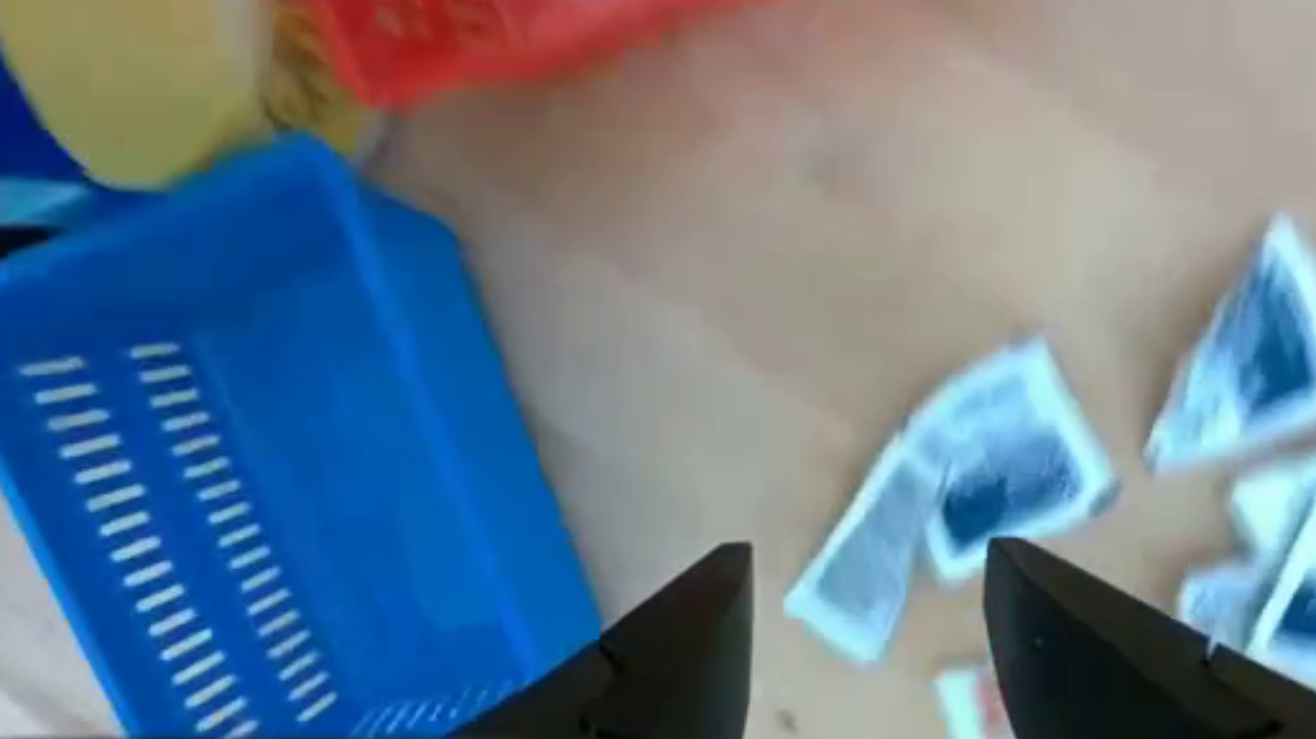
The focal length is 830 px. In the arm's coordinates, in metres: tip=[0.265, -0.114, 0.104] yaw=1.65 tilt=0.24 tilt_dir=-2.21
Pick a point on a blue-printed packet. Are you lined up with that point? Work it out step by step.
Blue-printed packet: at (1261, 378)
Going straight down, the gripper lands at: (903, 421)
Gap right in the image ≈ 0.084 m
Gap up in the image ≈ 0.013 m
Image right, in the arm's axes = (cos(yaw), sin(yaw)) = (cos(1.65), sin(1.65)) = (-0.079, 0.997)
Image up, in the arm's axes = (-sin(yaw), cos(yaw)) = (-0.997, -0.079)
Move = gap right · image right + gap up · image up = 0.084 · (-0.079, 0.997) + 0.013 · (-0.997, -0.079) = (-0.020, 0.083) m
Target = tip + move = (0.265, -0.114) + (-0.020, 0.083) = (0.245, -0.031) m
Distance to move = √((-0.020)² + 0.083²) = 0.085 m
Lined up (within 0.02 m)? 0.085 ≥ 0.02, so no
